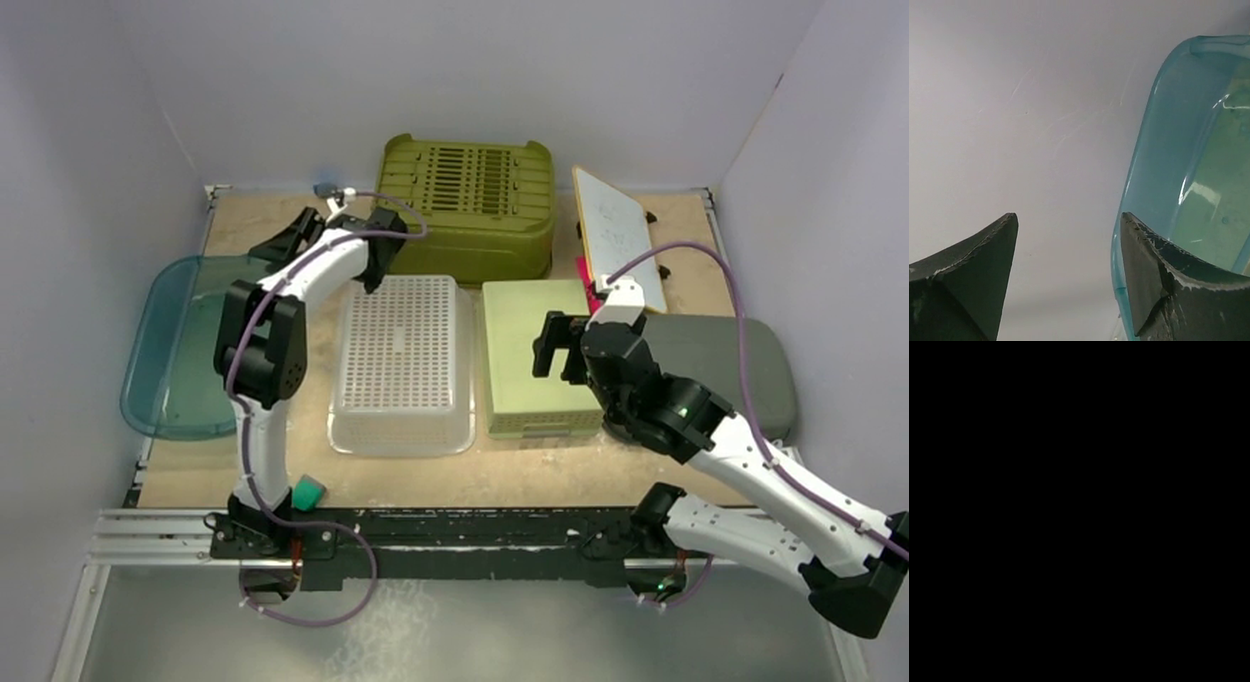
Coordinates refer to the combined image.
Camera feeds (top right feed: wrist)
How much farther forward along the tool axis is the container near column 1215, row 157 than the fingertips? 16.5 centimetres
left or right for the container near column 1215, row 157 Right
